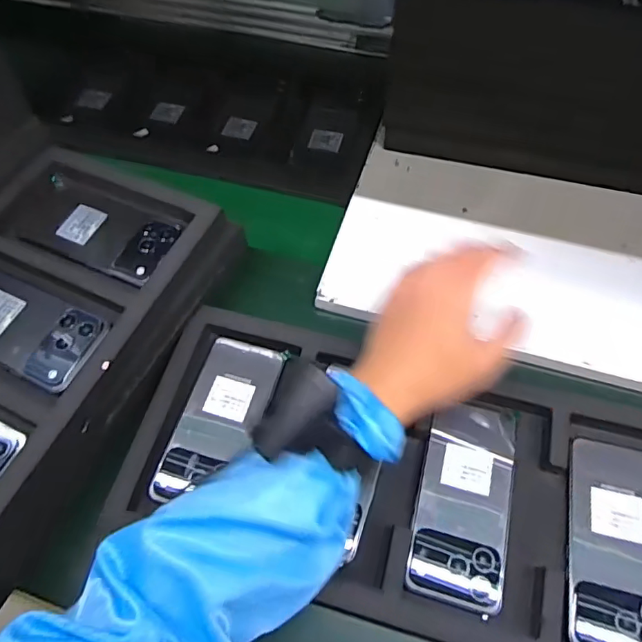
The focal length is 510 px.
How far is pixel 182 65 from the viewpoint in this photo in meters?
0.716

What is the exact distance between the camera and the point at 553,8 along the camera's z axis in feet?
1.756

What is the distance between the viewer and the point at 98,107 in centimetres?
71.2

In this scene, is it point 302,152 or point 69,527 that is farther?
point 302,152

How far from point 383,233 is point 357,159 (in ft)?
0.391

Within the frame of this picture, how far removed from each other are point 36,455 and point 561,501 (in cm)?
43.1

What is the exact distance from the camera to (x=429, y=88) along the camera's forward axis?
0.593 metres

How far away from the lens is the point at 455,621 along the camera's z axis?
390mm

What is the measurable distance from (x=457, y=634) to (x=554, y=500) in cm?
13.9

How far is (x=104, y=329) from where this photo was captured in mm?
442

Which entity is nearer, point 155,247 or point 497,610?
point 497,610

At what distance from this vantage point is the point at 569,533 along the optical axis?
42.6 centimetres

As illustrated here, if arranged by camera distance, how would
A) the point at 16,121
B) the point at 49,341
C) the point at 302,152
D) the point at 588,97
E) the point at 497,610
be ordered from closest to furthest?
the point at 497,610, the point at 49,341, the point at 16,121, the point at 588,97, the point at 302,152

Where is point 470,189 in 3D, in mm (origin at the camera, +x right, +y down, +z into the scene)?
(179, -158, 605)

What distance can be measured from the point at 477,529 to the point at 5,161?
57.4cm

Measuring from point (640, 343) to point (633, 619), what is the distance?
250 mm

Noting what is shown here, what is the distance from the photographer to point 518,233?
560mm

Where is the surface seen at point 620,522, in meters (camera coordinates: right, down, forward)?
(0.247, 0.166, 0.428)

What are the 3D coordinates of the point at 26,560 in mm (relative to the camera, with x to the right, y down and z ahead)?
(-237, 192, 406)

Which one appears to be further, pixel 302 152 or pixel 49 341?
pixel 302 152

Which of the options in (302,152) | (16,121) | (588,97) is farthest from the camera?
(302,152)

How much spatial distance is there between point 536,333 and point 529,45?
0.322 metres

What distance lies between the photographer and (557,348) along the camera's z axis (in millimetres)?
500
